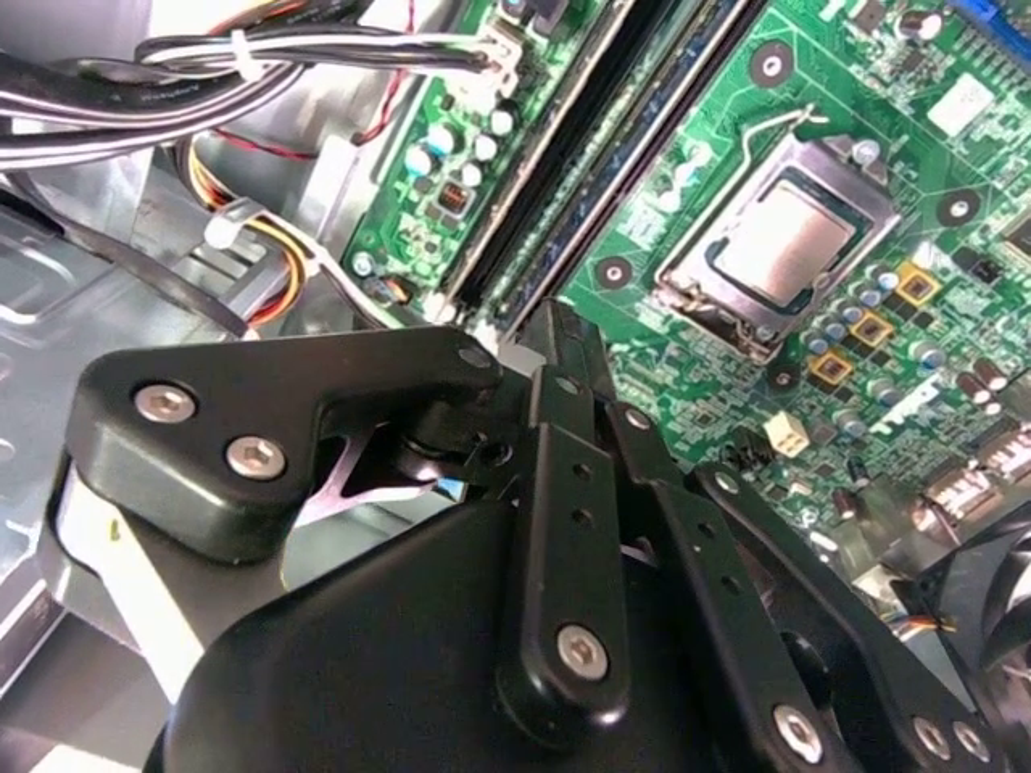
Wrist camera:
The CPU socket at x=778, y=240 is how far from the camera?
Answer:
Approx. 7.8 inches
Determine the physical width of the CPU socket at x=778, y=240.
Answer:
Approx. 2.6 inches
